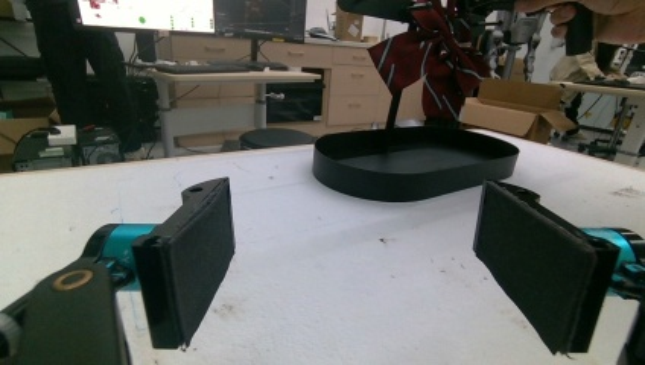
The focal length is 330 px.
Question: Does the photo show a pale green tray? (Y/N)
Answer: N

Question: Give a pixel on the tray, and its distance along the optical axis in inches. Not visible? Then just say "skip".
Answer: (414, 163), 18 inches

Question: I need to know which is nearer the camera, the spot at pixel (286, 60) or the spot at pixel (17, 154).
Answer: the spot at pixel (17, 154)

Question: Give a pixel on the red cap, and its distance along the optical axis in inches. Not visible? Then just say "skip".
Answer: skip

